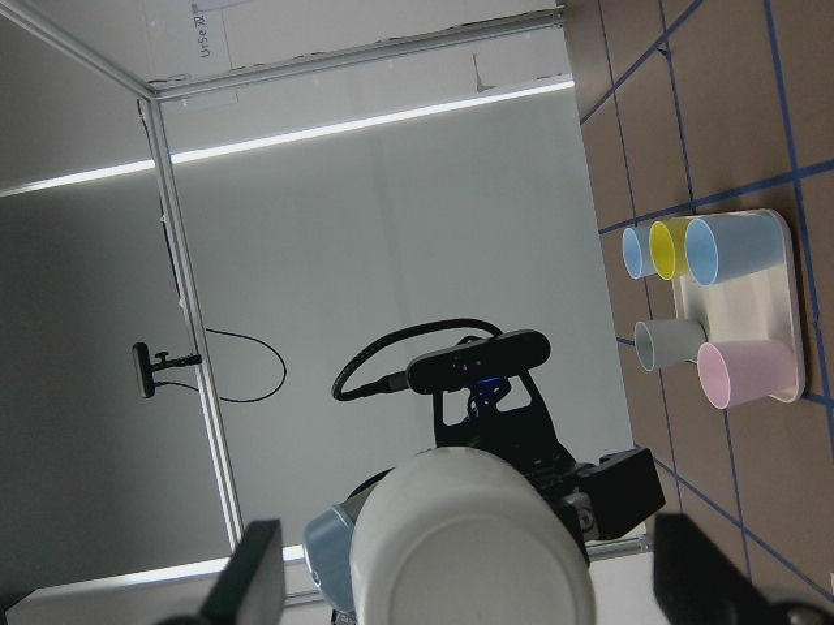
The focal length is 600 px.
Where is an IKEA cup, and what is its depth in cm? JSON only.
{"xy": [739, 371], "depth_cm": 65.3}
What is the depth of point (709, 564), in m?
0.121
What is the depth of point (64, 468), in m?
2.427
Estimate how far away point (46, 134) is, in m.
2.285
